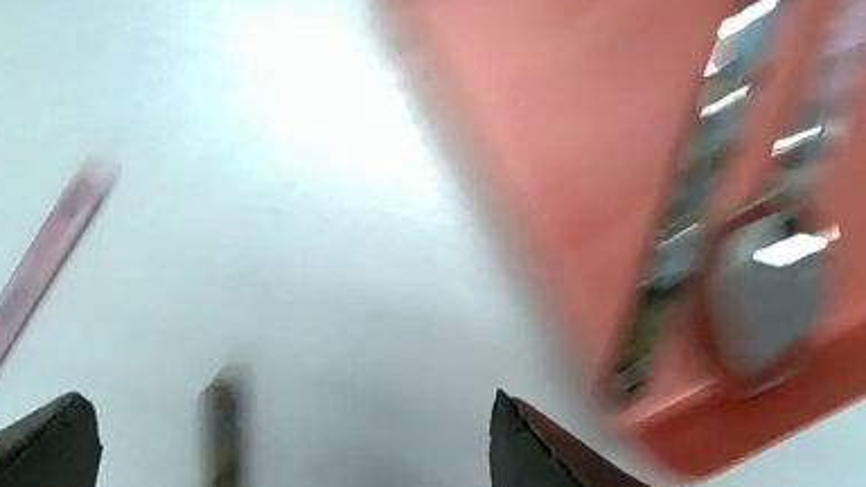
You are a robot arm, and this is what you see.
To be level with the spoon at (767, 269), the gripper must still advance 0.107 m.
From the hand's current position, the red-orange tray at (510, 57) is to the right.
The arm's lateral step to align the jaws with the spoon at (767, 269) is 0.144 m right.
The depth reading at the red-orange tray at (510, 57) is 0.292 m.
